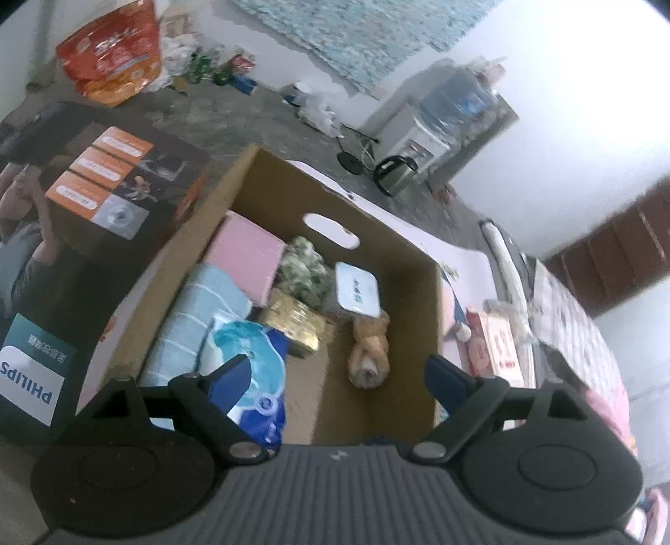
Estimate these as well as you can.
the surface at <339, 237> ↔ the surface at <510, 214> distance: 2.33 meters.
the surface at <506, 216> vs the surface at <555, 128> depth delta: 0.74 meters.
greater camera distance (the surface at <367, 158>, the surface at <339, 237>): The surface at <367, 158>.
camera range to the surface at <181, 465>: 0.05 meters.
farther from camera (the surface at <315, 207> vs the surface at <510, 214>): The surface at <510, 214>.
